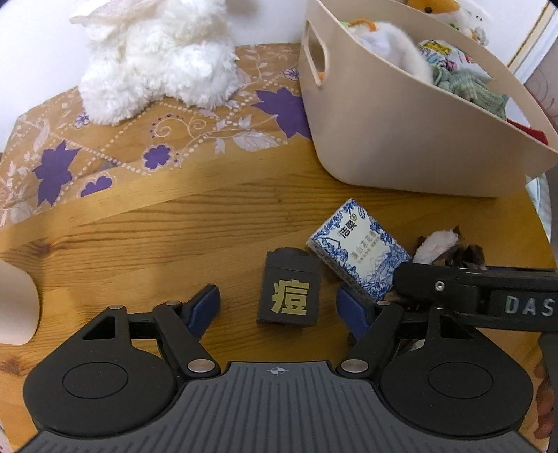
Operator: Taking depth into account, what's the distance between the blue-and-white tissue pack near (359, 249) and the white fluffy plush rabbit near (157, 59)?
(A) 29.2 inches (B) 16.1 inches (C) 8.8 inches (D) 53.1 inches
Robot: C
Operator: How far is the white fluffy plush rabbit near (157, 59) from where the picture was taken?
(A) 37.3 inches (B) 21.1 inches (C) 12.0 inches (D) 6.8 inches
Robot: D
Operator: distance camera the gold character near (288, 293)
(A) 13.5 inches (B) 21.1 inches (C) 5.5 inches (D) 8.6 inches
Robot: C
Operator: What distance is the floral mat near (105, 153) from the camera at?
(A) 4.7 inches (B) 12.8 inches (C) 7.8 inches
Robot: C
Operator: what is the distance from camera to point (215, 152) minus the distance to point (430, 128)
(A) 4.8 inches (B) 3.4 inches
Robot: B
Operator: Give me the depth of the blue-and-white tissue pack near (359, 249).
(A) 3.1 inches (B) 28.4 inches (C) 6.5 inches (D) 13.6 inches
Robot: C
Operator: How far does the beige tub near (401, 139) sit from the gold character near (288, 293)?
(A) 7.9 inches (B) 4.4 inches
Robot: B
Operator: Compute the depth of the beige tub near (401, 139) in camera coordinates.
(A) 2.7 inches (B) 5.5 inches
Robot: B
